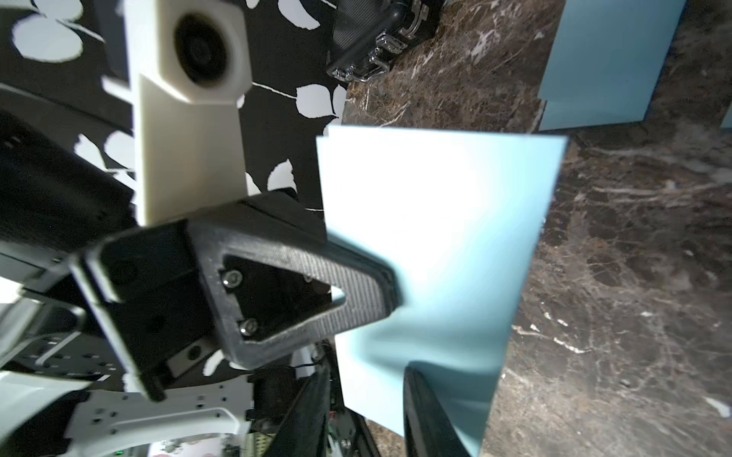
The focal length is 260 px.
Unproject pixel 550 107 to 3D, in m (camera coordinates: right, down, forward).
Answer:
(0.143, -0.091, 0.195)

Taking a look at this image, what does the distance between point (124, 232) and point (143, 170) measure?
0.99 inches

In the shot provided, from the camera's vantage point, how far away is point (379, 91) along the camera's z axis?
44.9cm

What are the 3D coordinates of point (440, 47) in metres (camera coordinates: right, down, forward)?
(0.096, -0.216, 0.316)

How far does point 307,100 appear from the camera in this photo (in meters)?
0.61

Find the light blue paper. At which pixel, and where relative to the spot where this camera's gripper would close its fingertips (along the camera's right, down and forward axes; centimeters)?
(436, 221), offset (1.9, -5.4, -2.8)

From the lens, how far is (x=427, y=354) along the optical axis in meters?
0.08

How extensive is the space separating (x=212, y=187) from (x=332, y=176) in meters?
0.07

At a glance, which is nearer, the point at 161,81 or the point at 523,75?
the point at 161,81

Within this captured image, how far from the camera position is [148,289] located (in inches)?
3.40

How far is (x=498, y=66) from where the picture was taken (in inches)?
9.44

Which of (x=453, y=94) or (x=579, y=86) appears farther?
(x=453, y=94)

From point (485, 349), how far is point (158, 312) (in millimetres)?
109

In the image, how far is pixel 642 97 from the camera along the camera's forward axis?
0.15 metres

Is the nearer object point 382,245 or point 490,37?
point 382,245

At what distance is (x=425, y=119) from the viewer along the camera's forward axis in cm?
32.8

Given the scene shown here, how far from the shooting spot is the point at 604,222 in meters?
0.16

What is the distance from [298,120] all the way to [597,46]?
57.4cm
